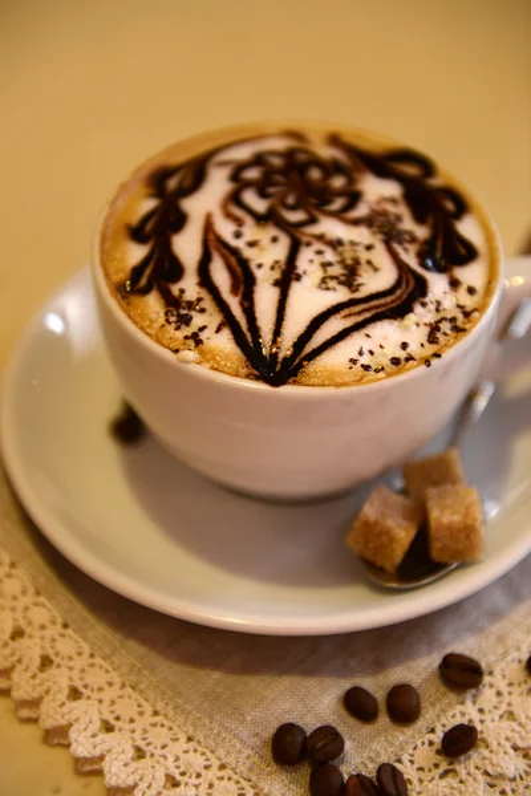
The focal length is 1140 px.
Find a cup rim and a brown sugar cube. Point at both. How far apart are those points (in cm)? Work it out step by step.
Cup rim: at (298, 388), depth ≈ 24.4 cm
Brown sugar cube: at (384, 528), depth ≈ 26.4 cm
Difference across the image ≈ 3.8 cm
Depth difference = 26.4 − 24.4 = 2.0 cm
Straight-line distance = √(difference across the image² + depth difference²) = √(3.8² + 2.0²) = 4.3 cm
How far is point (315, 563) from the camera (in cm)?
27.5
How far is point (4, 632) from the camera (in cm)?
26.1
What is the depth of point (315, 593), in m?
0.27
